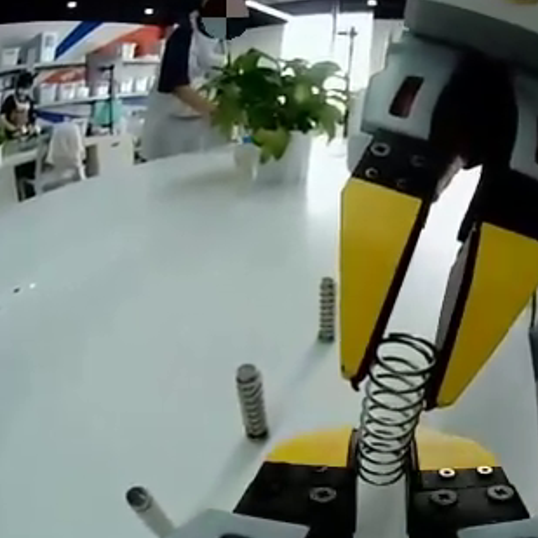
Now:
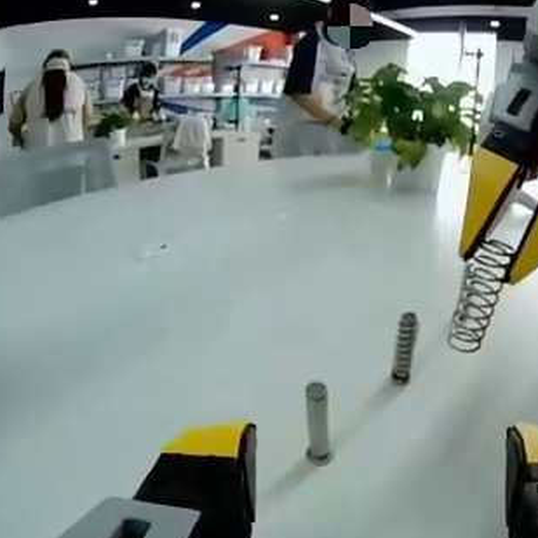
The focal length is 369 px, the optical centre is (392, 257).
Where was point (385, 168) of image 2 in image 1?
[250, 161]
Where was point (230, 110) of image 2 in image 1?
[104, 114]
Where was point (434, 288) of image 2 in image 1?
[297, 301]
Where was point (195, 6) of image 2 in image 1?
[72, 5]
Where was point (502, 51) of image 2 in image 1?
[379, 30]
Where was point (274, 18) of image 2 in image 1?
[148, 12]
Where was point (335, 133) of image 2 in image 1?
[204, 128]
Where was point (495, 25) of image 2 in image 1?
[372, 3]
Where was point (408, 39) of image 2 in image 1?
[282, 23]
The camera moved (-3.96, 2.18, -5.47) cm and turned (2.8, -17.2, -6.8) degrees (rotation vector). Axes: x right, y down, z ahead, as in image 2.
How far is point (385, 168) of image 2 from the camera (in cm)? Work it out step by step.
In image 1: (250, 161)
Lens distortion: too large to triangulate
Depth ≈ 97.0 cm
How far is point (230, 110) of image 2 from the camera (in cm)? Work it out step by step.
In image 1: (104, 114)
Lens distortion: too large to triangulate
Depth ≈ 365.0 cm
